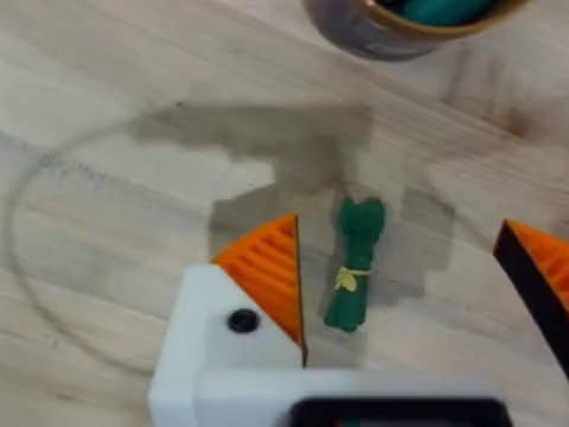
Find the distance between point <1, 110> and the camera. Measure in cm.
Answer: 29.7 cm.
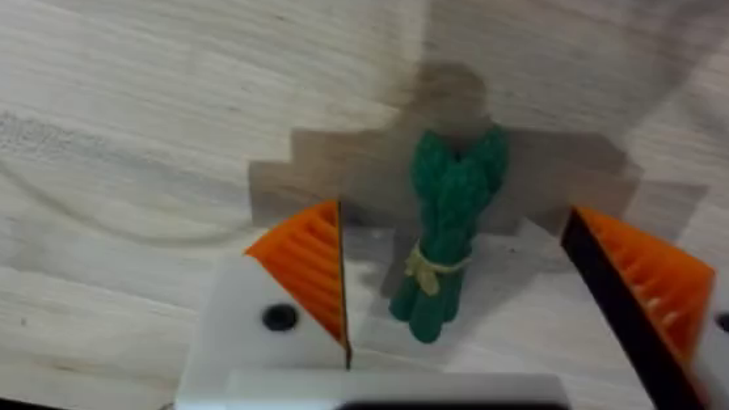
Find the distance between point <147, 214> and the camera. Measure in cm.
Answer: 20.2 cm.
